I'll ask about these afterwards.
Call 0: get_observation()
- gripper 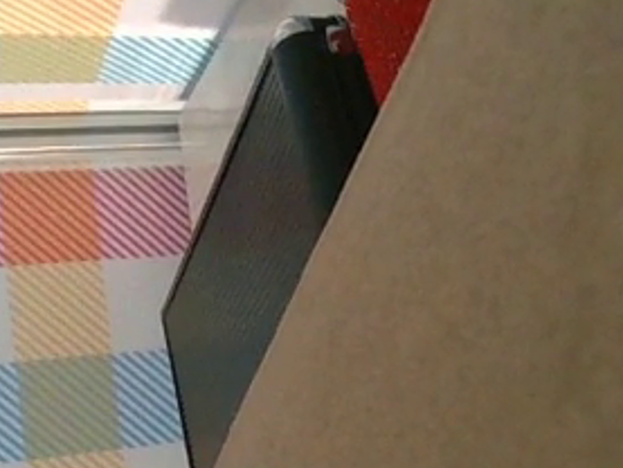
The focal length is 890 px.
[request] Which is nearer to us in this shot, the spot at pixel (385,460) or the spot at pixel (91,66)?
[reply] the spot at pixel (385,460)
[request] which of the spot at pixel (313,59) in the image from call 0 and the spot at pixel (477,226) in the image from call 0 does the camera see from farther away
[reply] the spot at pixel (313,59) in the image from call 0
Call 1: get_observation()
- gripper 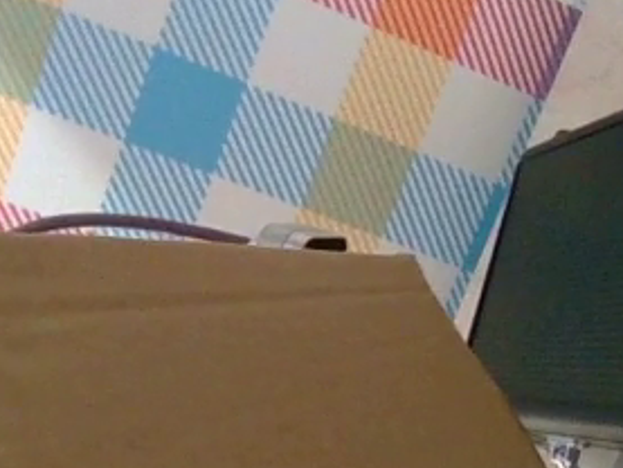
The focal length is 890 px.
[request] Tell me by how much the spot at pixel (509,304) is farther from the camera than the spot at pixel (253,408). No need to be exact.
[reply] about 0.40 meters
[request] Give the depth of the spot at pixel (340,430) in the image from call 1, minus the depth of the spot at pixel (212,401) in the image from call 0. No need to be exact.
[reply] -0.26 meters
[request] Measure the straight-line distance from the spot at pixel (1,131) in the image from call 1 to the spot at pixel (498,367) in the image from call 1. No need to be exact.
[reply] about 0.47 meters
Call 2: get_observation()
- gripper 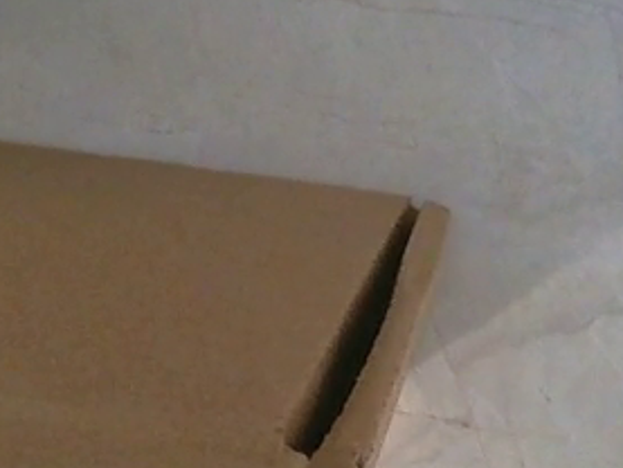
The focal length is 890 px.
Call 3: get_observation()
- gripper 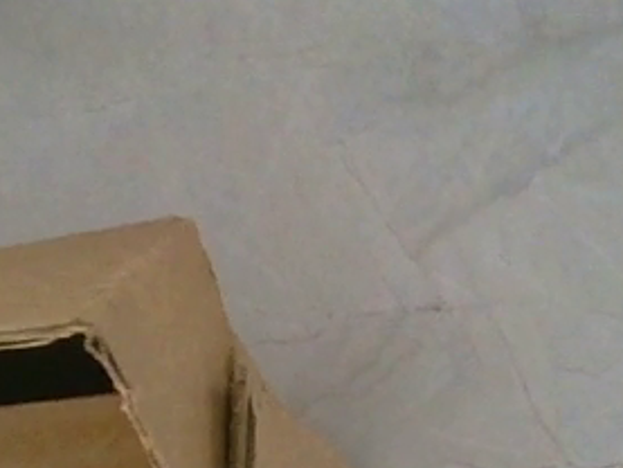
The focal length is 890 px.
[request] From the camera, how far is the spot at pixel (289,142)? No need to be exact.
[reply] about 0.28 meters
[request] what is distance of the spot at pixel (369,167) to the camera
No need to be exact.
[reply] about 0.27 meters
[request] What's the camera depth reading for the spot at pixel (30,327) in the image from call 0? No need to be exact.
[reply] about 0.77 meters
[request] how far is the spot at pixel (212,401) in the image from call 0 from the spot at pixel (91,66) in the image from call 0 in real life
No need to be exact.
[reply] about 0.33 meters
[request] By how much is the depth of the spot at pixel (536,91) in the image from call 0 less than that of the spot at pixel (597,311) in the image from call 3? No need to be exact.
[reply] 0.19 meters
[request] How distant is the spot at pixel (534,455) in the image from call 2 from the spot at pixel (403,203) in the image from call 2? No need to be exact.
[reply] about 0.08 meters
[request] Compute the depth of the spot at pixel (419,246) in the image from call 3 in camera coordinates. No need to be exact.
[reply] about 0.27 meters
